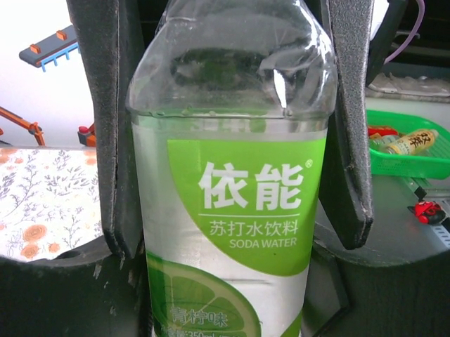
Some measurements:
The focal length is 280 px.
<question>Hey, how wide's the green label at pixel 247,193?</question>
<answer>My estimate is 36 millimetres.</answer>
<question>Which one is closer to the lens, the green basket or the green label at pixel 247,193, in this image?</question>
<answer>The green label is closer to the camera.</answer>
